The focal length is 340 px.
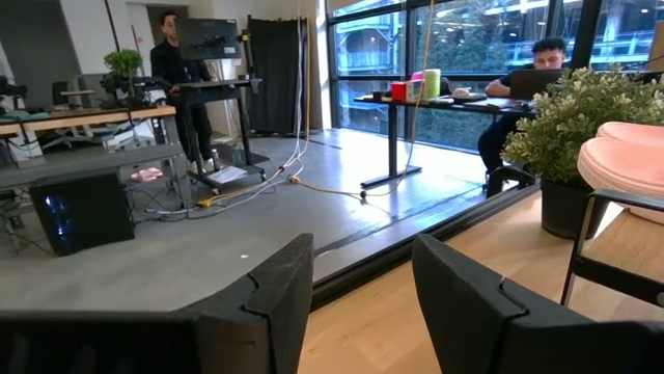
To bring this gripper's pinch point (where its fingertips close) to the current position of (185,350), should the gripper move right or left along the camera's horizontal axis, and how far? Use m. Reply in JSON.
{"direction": "left", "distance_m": 0.026}

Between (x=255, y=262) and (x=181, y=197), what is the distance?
1.27 meters

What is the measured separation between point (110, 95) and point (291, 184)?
5.425 ft

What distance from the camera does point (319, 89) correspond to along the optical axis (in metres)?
4.71

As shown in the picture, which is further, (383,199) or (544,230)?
(383,199)

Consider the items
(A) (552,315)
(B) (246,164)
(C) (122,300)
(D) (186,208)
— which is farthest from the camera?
(B) (246,164)

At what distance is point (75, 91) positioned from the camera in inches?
99.77

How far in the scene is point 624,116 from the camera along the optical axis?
0.38 meters

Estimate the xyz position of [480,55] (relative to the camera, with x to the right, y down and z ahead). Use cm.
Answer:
(141.5, -130.8, 324.2)

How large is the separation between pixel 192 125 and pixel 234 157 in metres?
0.53

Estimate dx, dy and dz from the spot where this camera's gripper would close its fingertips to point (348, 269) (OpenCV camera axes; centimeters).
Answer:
(0.5, 7.1, 27.4)

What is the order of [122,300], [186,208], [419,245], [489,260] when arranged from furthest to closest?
[186,208] → [122,300] → [489,260] → [419,245]

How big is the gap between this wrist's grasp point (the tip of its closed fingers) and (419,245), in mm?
19

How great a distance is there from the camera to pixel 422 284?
0.10m

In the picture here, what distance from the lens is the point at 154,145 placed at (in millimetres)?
2791

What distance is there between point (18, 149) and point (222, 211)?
4.889ft

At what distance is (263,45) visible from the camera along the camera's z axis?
467.5 centimetres

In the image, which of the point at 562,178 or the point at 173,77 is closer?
the point at 562,178

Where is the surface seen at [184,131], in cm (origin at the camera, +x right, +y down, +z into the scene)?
(-145.6, -56.7, 322.4)

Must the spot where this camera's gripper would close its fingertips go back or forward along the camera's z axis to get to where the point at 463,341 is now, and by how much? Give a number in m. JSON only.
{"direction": "back", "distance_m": 0.036}

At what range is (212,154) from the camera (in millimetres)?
3454

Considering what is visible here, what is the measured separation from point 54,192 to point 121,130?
875mm

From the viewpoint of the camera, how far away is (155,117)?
8.756 ft

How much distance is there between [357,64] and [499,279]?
15.000 feet

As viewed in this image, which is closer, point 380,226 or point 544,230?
point 544,230

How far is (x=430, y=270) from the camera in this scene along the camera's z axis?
9.0 centimetres

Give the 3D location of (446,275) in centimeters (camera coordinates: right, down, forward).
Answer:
(2.7, 2.0, 8.0)
